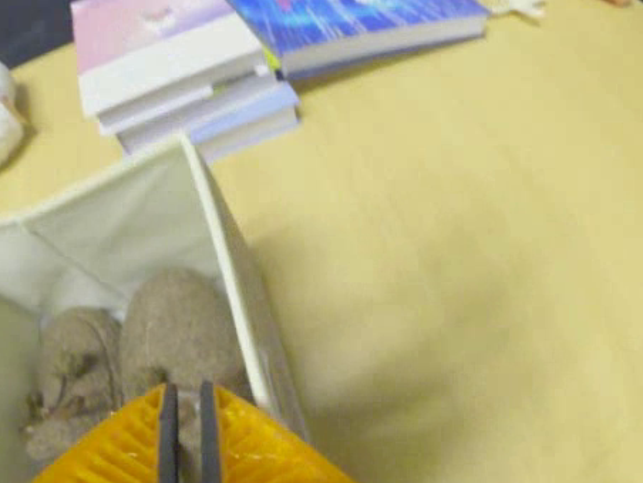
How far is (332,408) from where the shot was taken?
287 mm

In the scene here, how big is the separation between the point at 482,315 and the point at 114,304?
25.8 cm

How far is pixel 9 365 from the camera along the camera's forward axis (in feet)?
0.820

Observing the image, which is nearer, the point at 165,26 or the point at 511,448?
the point at 511,448

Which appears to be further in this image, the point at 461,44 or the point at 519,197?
the point at 461,44

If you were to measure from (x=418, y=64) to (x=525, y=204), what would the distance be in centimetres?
20.8

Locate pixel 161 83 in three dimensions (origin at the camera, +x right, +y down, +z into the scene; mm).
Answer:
(-119, -142, 328)

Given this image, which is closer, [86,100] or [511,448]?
[511,448]

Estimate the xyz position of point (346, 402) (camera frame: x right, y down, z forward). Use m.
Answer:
(0.021, 0.118, 0.288)

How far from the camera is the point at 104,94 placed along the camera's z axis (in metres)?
0.328

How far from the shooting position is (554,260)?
1.066ft

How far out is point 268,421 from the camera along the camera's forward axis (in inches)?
4.85

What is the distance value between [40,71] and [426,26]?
52.1 centimetres

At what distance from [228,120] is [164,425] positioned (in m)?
0.326

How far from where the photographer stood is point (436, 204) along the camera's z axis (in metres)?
0.361

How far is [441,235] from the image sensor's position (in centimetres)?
34.6

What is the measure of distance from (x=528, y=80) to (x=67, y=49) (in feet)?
2.031

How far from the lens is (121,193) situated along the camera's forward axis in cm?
20.7

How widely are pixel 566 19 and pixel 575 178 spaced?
0.313m

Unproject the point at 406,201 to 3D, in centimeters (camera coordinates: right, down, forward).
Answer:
(6.8, -3.5, 36.6)

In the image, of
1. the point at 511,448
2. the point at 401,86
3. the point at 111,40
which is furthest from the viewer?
the point at 401,86

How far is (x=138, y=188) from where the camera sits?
209 mm

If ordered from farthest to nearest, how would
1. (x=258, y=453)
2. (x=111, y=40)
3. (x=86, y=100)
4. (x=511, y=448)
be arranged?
(x=111, y=40) → (x=86, y=100) → (x=511, y=448) → (x=258, y=453)
